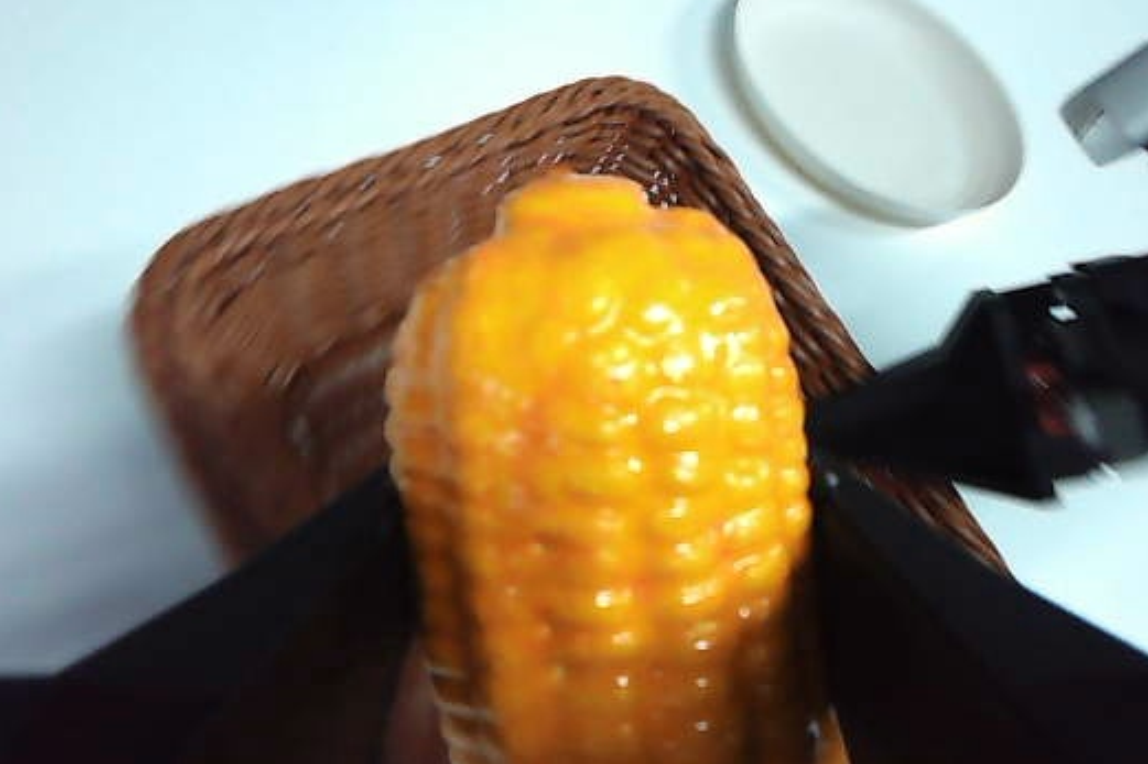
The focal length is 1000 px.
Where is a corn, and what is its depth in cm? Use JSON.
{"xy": [596, 423], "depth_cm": 9.6}
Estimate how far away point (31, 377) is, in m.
0.357
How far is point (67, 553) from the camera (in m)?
0.332
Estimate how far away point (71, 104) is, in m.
0.421
